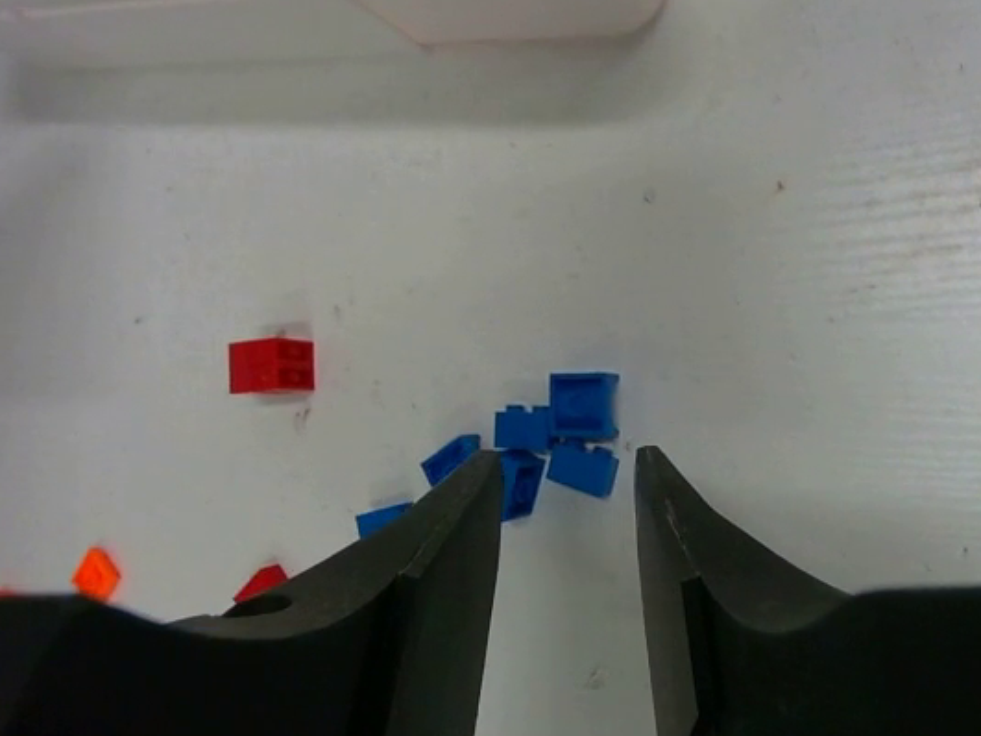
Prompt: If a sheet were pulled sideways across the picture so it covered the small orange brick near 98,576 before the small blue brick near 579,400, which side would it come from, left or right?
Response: Left

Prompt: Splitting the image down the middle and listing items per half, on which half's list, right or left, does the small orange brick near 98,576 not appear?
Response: Right

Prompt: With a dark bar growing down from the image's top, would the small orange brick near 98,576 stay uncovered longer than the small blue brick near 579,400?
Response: Yes

